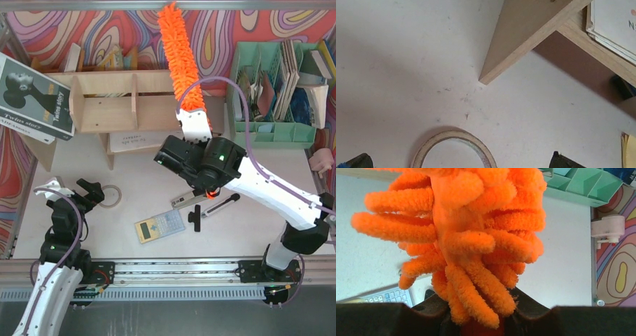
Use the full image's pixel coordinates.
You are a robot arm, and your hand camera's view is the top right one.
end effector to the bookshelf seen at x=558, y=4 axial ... 15 centimetres
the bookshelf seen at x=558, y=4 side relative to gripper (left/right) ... Right
